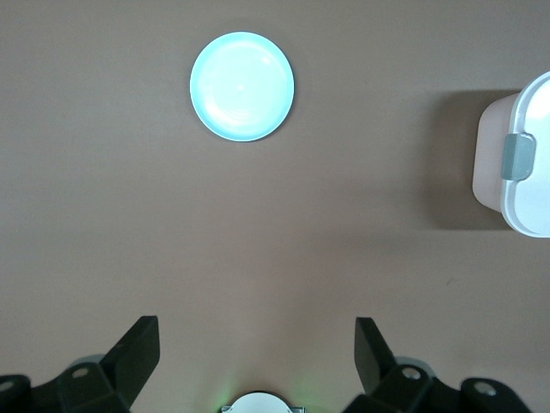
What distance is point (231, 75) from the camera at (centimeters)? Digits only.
59.4
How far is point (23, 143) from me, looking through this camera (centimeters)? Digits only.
63.4
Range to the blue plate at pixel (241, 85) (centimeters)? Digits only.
59.7
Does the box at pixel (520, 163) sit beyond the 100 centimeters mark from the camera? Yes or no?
no
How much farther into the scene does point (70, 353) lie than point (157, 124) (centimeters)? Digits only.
10.1
